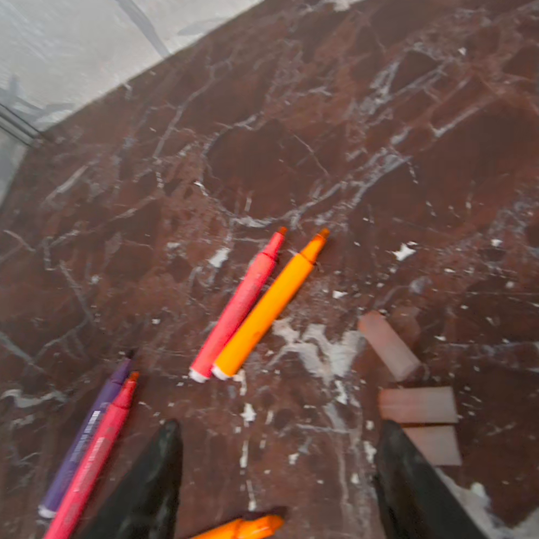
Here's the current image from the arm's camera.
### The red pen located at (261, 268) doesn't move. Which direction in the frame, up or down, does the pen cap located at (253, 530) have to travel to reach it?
up

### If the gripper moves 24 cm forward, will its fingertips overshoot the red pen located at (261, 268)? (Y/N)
Y

